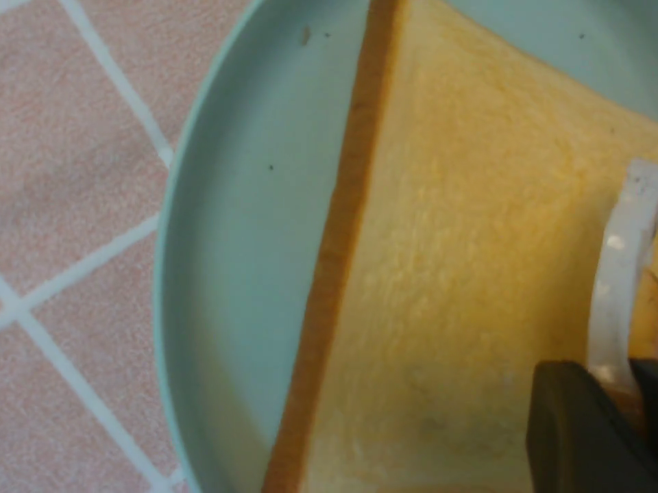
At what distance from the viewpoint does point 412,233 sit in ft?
0.41

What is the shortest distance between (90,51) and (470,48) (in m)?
0.08

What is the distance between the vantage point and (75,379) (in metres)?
0.14

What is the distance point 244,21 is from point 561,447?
9.8 cm

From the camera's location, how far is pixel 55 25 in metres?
0.13

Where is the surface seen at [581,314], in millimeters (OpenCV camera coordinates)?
(56, 15, 137)

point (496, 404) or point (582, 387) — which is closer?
point (582, 387)

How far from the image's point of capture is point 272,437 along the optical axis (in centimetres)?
14.7

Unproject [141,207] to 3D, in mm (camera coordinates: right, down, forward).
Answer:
(-41, -9, 140)

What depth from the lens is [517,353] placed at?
0.441 ft

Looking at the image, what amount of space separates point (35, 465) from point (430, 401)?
84 mm

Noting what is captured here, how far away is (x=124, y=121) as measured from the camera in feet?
0.45

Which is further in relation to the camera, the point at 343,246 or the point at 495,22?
the point at 495,22

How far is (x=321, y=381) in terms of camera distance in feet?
0.41

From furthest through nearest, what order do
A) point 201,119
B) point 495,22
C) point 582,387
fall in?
1. point 495,22
2. point 201,119
3. point 582,387

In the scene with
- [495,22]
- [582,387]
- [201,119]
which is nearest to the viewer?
[582,387]

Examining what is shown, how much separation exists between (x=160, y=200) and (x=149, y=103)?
0.071 feet

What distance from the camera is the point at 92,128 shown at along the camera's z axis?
0.443 feet

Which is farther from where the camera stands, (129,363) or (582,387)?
(129,363)

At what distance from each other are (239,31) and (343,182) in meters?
0.04

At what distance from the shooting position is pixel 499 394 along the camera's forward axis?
13.4cm

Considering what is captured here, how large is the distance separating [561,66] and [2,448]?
0.572 feet

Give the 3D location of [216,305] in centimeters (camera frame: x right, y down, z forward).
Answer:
(-2.5, 1.3, 14.1)
